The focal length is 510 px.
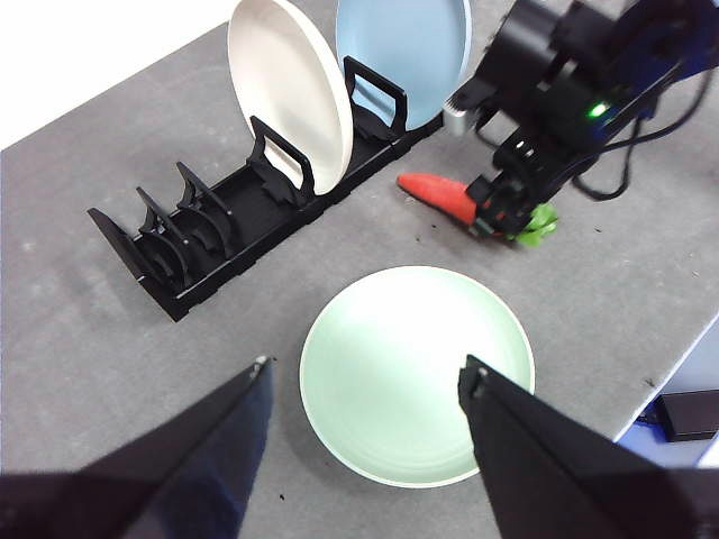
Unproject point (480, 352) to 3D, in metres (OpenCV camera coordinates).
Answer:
(0.102, 0.074, 0.464)

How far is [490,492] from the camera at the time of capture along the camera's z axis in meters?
0.11

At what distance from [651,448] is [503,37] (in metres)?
1.12

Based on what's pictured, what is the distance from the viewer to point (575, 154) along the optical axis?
1.266 feet

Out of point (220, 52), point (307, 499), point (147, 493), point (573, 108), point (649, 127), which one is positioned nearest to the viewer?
point (147, 493)

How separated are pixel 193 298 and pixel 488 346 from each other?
0.974 feet

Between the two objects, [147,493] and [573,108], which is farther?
[573,108]

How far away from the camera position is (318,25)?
2.599 ft

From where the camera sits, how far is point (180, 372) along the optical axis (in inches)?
19.38

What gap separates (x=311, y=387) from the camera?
44.7 cm

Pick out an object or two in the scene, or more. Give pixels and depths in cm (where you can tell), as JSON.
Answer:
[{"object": "carrot", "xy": [439, 198], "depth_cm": 55.0}, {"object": "green plate", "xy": [418, 374], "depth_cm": 45.9}, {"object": "cream-white plate", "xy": [291, 90], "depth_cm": 54.1}, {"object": "black box", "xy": [686, 412]}, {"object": "plate rack", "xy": [236, 219], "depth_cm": 57.7}, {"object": "blue plate", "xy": [403, 51], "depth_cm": 59.2}]

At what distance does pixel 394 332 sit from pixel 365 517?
6.29 inches

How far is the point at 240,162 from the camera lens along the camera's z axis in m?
0.65

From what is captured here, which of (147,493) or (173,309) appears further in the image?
(173,309)

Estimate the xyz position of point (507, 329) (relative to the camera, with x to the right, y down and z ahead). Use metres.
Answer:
(0.126, 0.053, 0.460)

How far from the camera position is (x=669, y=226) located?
0.52 meters

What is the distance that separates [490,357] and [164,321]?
326 mm

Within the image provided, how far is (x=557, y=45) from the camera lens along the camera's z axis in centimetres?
33.5
